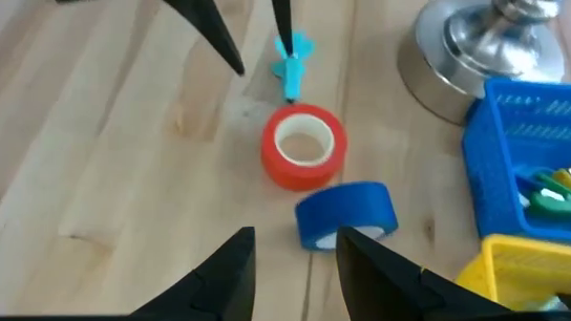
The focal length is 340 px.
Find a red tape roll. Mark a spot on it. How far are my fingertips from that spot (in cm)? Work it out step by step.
Where the fingertips would meet: at (304, 246), depth ≈ 10.9 cm
Red tape roll: at (299, 174), depth ≈ 23.6 cm
Forward = object depth - fingertip depth = 23.6 - 10.9 = 12.7 cm
Right of the fingertips ≈ 0.9 cm
Down from the fingertips ≈ -2.8 cm
Distance = √(forward² + right² + down²) = √(12.7² + 0.9² + (-2.8)²) = 13.0 cm
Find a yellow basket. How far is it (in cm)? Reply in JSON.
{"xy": [523, 269], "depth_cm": 21.3}
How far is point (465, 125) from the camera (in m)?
0.286
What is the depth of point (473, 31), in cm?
27.1
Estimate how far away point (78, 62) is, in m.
0.294
